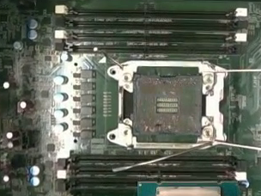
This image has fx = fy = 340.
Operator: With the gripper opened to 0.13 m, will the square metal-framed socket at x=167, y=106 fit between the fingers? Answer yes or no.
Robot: Yes.
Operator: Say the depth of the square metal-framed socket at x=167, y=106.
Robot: It's roughly 29.4 cm from the lens.
